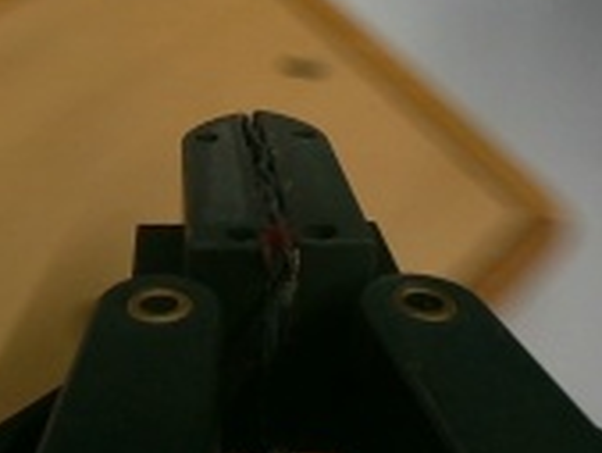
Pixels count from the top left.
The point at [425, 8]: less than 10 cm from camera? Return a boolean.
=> False
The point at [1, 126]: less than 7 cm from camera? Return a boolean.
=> False
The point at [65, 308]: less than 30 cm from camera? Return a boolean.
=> True
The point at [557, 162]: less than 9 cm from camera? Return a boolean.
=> False
